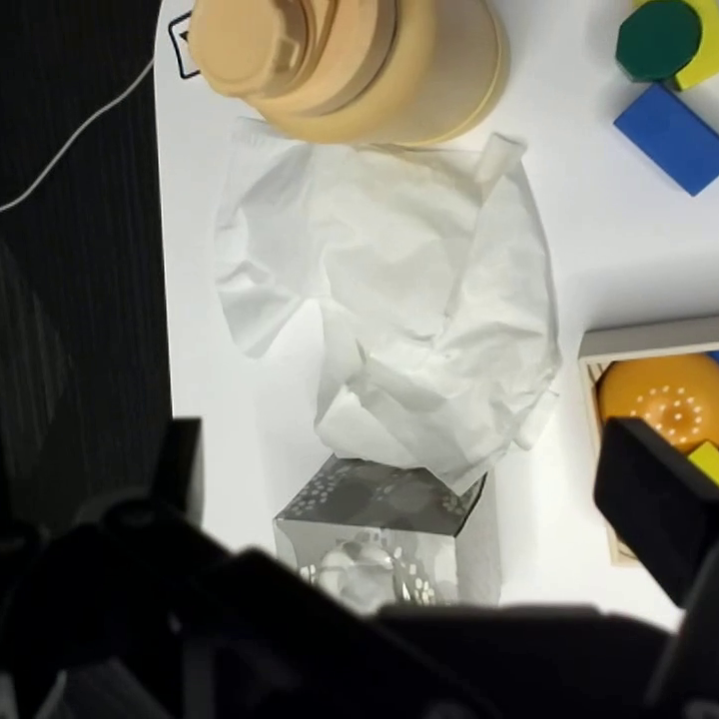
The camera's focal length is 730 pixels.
How far is the small blue block at [660, 123] from where the picture was taken? No need to be exact.
Approx. 16 in

i need the depth for the grey patterned tissue box
No need to be exact.
Approx. 16 in

